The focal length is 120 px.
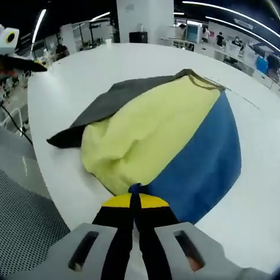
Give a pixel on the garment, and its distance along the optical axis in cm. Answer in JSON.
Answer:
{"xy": [162, 140], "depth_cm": 19.8}

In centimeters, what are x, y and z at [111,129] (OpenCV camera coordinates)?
(-3.9, -1.4, 16.9)

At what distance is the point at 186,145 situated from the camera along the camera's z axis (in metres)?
0.169

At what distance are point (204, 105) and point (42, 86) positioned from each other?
0.738 meters

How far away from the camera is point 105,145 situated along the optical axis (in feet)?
0.506

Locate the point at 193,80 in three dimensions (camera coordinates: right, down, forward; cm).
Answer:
(17.5, -19.3, 34.3)

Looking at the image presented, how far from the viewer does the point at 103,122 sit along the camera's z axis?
21.5cm

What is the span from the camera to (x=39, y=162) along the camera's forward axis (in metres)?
0.182

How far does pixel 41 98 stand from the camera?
1.195 ft

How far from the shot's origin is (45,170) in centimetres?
17.2

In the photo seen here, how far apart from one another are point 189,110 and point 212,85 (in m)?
0.196

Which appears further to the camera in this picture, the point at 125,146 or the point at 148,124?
the point at 148,124

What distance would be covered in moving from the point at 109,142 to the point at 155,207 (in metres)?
0.104

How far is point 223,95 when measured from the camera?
0.267 metres

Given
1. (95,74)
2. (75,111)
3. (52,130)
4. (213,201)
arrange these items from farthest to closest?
(95,74)
(75,111)
(52,130)
(213,201)

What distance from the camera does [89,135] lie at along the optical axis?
179 millimetres

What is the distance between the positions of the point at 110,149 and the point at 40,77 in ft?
3.298

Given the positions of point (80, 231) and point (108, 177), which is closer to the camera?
point (80, 231)
